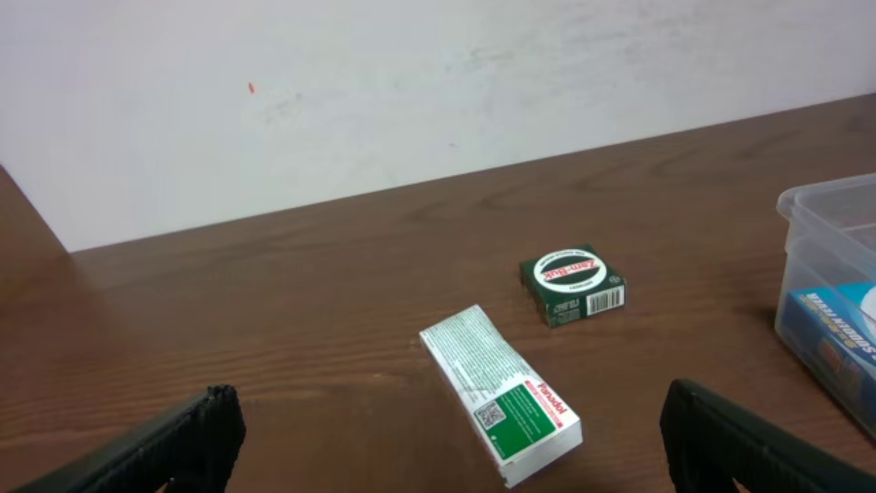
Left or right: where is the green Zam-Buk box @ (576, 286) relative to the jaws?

I'd say right.

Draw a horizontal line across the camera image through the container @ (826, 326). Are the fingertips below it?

Yes.

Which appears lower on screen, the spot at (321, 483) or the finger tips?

The spot at (321, 483) is lower in the 2D image.

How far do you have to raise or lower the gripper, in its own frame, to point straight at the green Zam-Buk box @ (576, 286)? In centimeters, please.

The gripper should go 10.2 centimetres down.

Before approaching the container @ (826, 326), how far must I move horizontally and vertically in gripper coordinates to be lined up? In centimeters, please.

You'd move 21.5 centimetres right and 7.5 centimetres down.

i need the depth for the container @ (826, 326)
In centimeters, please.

That's 24.5 centimetres.

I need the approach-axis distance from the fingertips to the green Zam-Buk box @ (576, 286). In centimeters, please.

About 21.7 centimetres.

